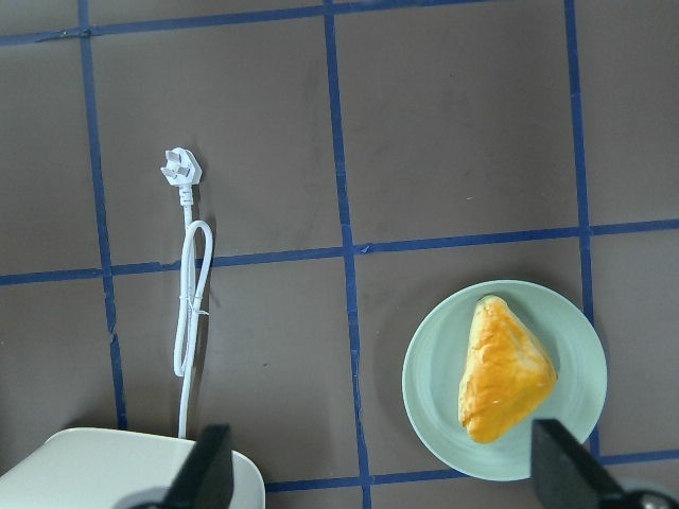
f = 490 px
The 3D distance between the spot at pixel (x=3, y=187) and the spot at pixel (x=348, y=464) comes to 17.7 inches.
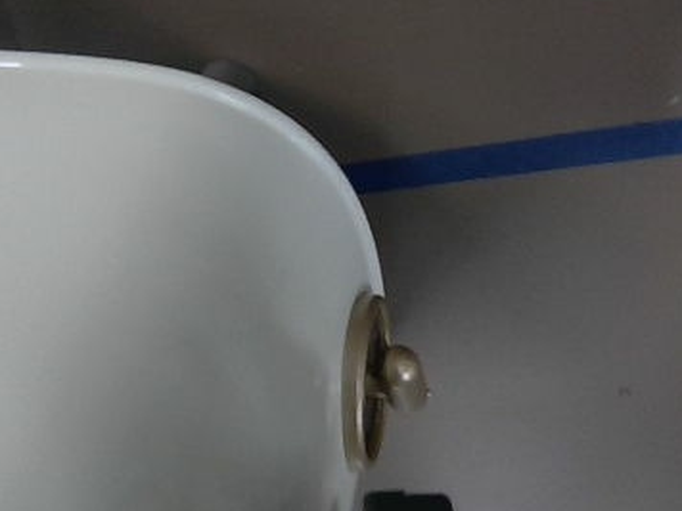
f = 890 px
The 3D distance between the spot at pixel (x=556, y=247) and the spot at pixel (x=288, y=291) comes to 2.8 inches.
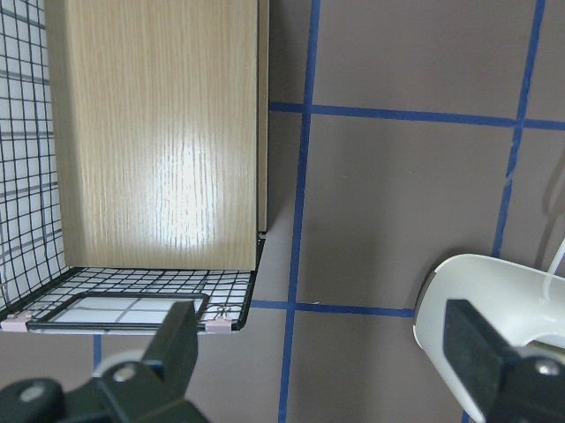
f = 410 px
The 3D distance between the spot at pixel (x=297, y=394) and the spot at pixel (x=59, y=110) comes to 16.4 inches.
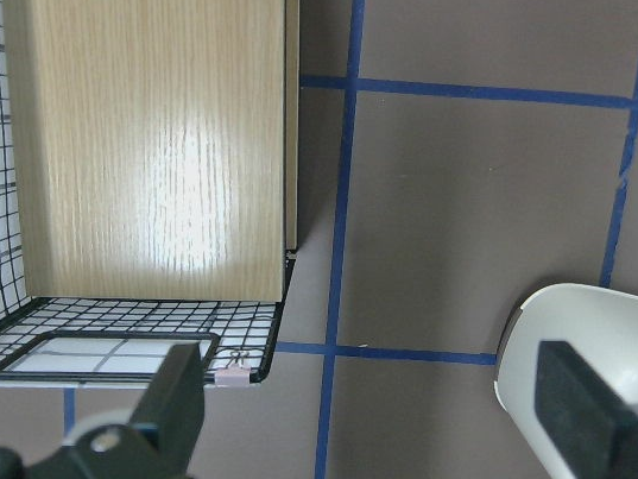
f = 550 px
The 3D distance between the spot at pixel (x=45, y=421) and the spot at pixel (x=361, y=8) comes to 18.2 inches.
